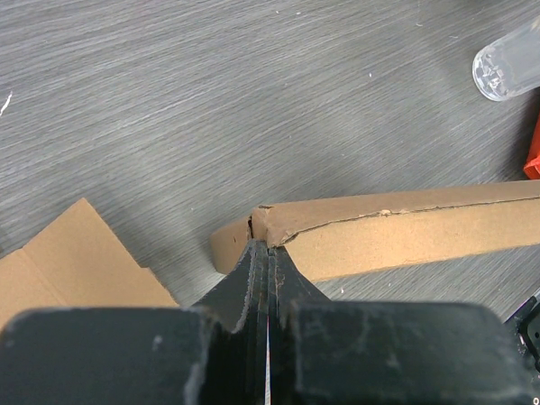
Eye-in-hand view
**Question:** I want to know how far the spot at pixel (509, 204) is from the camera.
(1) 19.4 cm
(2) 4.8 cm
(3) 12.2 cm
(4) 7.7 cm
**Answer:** 1

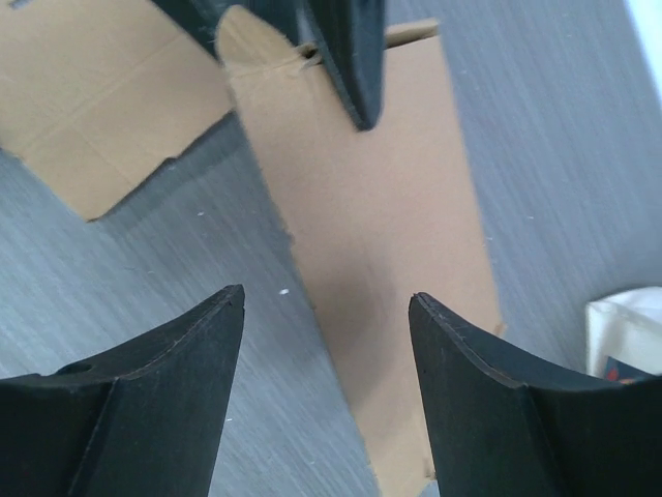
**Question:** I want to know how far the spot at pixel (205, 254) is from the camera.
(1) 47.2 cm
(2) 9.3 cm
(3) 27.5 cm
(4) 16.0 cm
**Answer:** 3

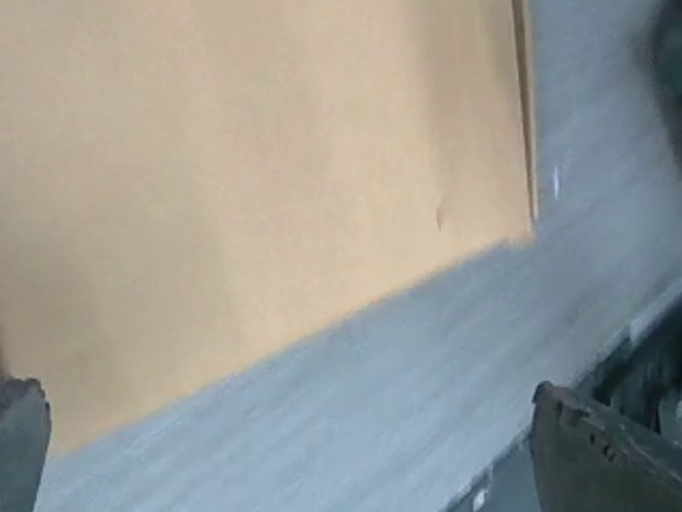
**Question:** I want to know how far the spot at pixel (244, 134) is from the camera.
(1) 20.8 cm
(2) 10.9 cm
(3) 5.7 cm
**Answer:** 1

